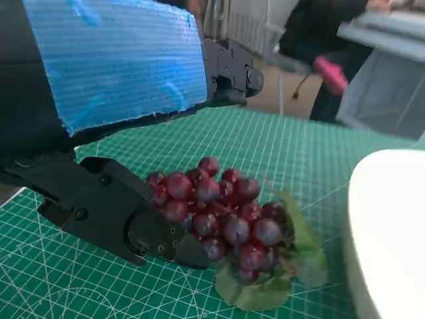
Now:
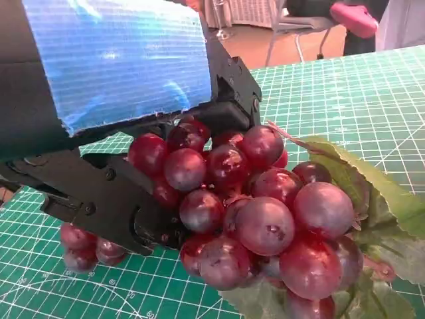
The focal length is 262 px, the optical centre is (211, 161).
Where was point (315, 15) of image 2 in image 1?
[301, 59]
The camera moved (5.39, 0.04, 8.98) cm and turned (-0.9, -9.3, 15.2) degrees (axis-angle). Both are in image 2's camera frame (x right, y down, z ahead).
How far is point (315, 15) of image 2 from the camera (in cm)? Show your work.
Same point in image 1: (301, 59)
Lens distortion: small
Without the rotation = (301, 59) rotated by (0.9, 9.3, -15.2) degrees = (318, 20)
Disparity in y = 20 − 15 = 5 px, too small to triangulate
Depth by eye ≈ 154.1 cm
